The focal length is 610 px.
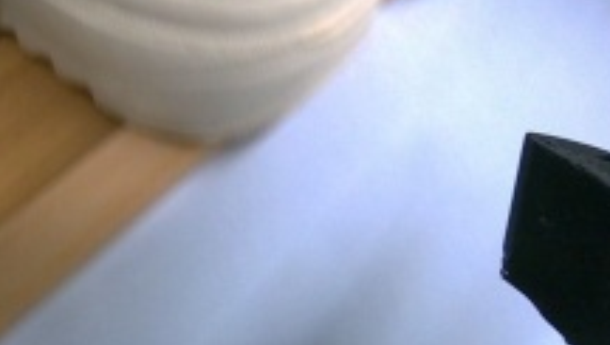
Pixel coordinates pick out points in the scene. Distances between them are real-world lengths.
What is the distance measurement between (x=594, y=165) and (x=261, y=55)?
0.269ft

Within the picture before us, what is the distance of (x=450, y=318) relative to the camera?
0.16 m

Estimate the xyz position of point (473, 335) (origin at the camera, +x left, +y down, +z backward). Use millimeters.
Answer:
(-38, 38, -159)

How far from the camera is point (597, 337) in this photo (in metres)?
0.09

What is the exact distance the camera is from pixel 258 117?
0.17 meters

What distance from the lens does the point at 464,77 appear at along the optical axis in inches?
7.78

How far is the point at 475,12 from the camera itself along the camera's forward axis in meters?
0.21

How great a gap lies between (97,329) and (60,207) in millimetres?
32

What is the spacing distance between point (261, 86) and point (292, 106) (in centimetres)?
2.1

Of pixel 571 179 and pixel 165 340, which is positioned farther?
pixel 165 340

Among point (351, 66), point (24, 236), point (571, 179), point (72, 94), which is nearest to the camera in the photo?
point (571, 179)

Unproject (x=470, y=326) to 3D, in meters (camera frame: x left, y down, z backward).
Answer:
(-0.038, 0.036, -0.160)

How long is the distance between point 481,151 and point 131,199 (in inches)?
3.90

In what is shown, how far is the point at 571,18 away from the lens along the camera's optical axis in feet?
0.71

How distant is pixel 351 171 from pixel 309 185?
0.01 m

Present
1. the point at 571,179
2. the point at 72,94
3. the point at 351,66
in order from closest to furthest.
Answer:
the point at 571,179, the point at 72,94, the point at 351,66

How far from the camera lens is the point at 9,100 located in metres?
0.16

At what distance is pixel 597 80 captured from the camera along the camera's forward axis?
20.4 cm

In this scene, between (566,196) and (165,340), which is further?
(165,340)

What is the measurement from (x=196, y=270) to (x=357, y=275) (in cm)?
4.0

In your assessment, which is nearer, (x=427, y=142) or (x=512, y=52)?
(x=427, y=142)

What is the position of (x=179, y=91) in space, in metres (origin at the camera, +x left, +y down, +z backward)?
(0.032, -0.020, -0.152)

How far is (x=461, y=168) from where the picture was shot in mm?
181
